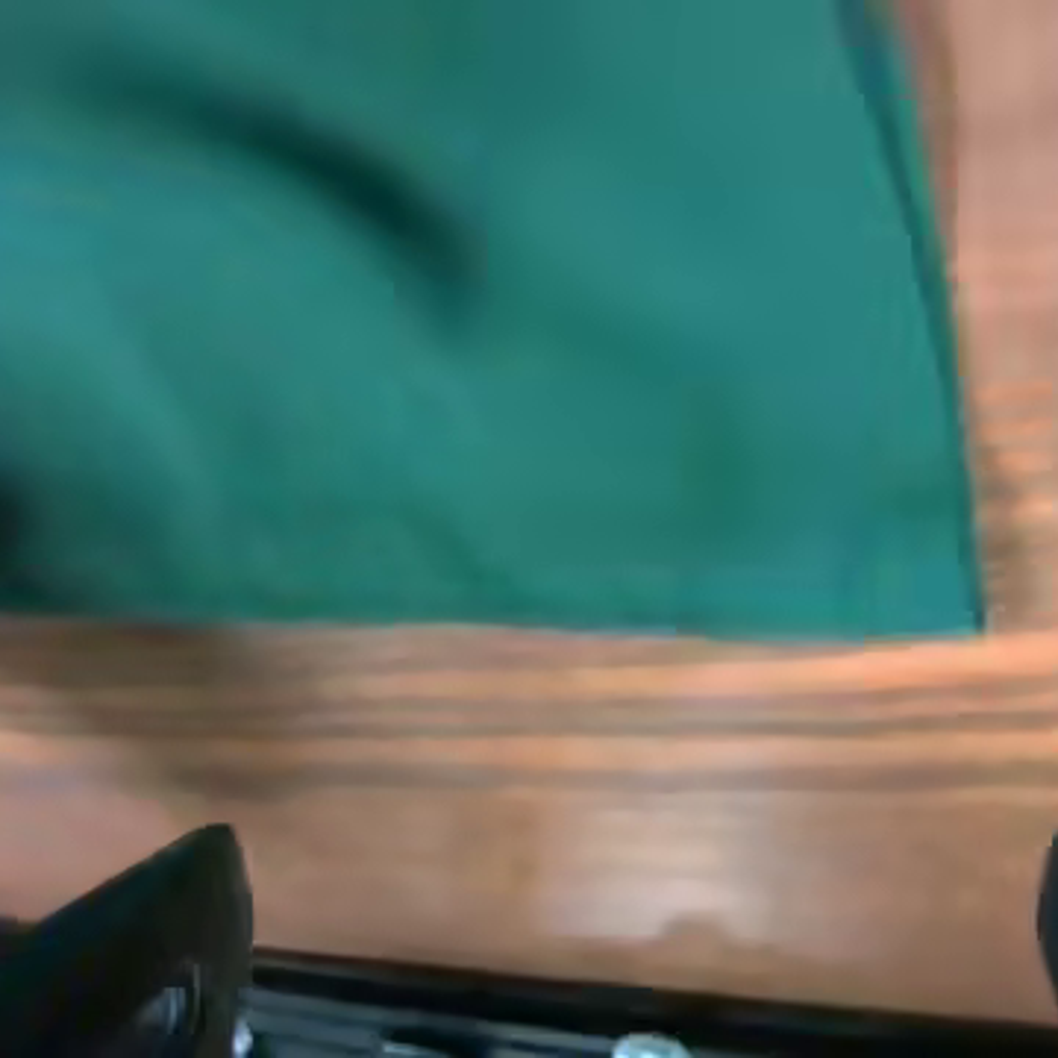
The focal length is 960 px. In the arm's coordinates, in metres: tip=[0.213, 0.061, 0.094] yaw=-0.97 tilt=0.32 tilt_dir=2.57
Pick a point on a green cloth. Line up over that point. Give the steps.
Green cloth: pixel (295, 310)
Spot straight below the gripper: (834, 426)
Offset right in the picture ≈ -0.120 m
Offset up in the picture ≈ 0.009 m
Picture right, in the arm's axes = (cos(yaw), sin(yaw)) = (cos(-0.97), sin(-0.97)) = (0.565, -0.825)
Picture up, in the arm's axes = (-sin(yaw), cos(yaw)) = (0.825, 0.565)
Move = offset right * picture right + offset up * picture up = -0.120 * (0.565, -0.825) + 0.009 * (0.825, 0.565) = (-0.060, 0.104) m
Goal = tip + move = (0.213, 0.061) + (-0.060, 0.104) = (0.153, 0.165) m
Distance to move = sqrt((-0.060)^2 + 0.104^2) = 0.120 m
Lined up to begin with (within 0.02 m)? 0.120 >= 0.02, so no
